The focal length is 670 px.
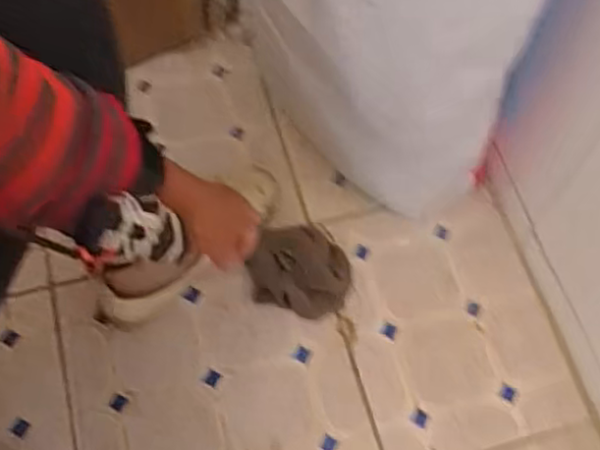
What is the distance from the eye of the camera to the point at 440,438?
691mm

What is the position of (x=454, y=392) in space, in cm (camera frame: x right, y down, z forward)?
(16.7, 18.1, 71.5)

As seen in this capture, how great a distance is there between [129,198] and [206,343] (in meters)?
0.338

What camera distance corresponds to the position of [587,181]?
682mm

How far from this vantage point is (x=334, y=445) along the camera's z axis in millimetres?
685

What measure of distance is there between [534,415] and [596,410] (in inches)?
2.65

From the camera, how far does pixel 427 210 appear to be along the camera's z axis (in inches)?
31.44

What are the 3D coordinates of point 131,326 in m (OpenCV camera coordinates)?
(-0.189, 0.114, 0.746)

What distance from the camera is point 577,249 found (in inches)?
28.20

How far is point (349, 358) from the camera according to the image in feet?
2.411

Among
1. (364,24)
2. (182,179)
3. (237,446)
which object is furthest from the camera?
(237,446)

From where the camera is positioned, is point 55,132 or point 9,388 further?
point 9,388

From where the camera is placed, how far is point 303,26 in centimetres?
61.5

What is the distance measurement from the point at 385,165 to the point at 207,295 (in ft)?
0.805

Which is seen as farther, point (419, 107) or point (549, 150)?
point (549, 150)

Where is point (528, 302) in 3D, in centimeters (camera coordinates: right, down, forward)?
(26.5, 9.0, 77.6)

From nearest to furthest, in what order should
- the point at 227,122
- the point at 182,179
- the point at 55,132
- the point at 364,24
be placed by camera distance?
the point at 55,132, the point at 182,179, the point at 364,24, the point at 227,122

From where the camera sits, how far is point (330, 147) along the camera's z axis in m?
0.793

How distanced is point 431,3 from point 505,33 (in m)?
0.064

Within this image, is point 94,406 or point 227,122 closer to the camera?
point 94,406

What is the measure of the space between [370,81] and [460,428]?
368 mm

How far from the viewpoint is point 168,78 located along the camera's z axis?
36.77 inches

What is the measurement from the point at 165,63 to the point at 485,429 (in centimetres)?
62.8
